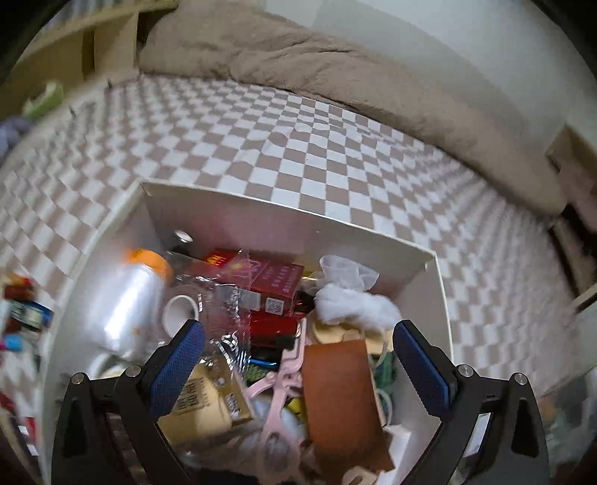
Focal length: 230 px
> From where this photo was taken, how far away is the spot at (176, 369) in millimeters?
Maybe 73 mm.
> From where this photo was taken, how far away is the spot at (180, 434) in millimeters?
Maybe 88 mm.
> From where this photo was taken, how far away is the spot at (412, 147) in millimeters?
Maybe 559 mm.
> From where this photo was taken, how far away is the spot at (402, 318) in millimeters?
Maybe 193 mm.
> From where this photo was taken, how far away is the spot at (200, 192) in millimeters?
Maybe 158 mm.
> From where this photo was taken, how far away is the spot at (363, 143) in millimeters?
Maybe 482 mm.
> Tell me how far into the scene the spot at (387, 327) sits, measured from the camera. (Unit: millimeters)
I'd estimate 166 mm.
